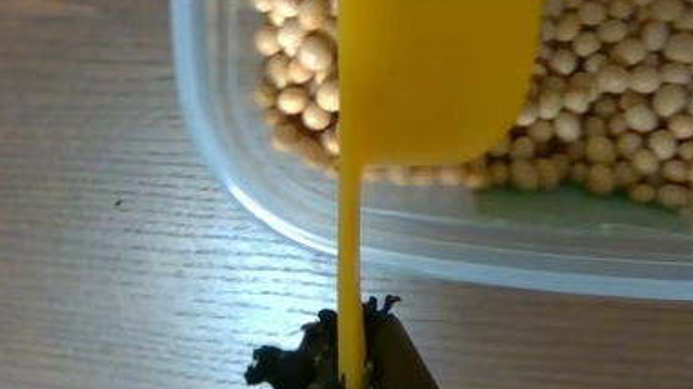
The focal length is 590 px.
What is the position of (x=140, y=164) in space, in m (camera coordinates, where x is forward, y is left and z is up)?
(0.202, 0.071, 0.011)

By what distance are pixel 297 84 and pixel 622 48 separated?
2.88 inches

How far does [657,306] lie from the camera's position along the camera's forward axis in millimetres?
204

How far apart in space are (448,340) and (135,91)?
13.9 centimetres

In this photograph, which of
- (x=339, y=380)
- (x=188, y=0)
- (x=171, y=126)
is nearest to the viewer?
(x=339, y=380)

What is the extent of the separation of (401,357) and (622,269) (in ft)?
0.227

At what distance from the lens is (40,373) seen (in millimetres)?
241

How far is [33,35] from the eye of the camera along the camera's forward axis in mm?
187

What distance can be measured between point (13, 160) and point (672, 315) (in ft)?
0.770

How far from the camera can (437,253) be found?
12.4 centimetres

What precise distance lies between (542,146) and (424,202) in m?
0.033

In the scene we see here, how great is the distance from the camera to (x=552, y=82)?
0.439ft

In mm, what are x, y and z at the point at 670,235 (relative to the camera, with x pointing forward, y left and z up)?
(128, -69, -9)

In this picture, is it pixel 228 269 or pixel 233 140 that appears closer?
pixel 233 140

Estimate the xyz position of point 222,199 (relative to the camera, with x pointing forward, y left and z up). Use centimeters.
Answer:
(20.4, 4.3, -0.1)

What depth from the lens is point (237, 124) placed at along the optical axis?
12.3cm

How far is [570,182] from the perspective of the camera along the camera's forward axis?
0.139 metres

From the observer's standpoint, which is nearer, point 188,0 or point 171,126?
point 188,0

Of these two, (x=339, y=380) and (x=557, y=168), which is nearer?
(x=339, y=380)

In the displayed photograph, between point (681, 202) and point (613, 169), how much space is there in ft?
0.050

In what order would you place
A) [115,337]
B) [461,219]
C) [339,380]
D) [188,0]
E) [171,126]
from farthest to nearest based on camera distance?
[115,337]
[171,126]
[461,219]
[188,0]
[339,380]

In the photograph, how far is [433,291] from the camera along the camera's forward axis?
0.211 m

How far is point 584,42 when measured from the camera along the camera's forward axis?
0.131 m
